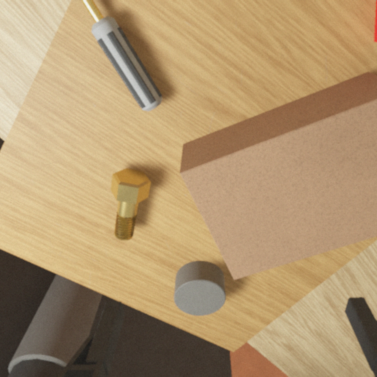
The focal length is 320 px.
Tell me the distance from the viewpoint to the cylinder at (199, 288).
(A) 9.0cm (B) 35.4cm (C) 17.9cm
(B) 35.4cm
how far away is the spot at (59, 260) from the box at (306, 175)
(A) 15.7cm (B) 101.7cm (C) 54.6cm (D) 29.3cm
(D) 29.3cm
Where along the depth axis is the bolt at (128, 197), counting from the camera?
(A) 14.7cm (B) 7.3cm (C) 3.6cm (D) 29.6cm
(D) 29.6cm
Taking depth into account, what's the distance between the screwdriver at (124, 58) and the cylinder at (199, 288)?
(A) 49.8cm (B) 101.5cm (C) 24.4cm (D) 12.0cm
(C) 24.4cm
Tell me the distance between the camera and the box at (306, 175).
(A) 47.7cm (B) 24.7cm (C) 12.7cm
(B) 24.7cm
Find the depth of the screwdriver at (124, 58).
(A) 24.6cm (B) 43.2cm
(A) 24.6cm
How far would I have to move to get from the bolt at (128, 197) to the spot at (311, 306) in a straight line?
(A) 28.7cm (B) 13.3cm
(A) 28.7cm
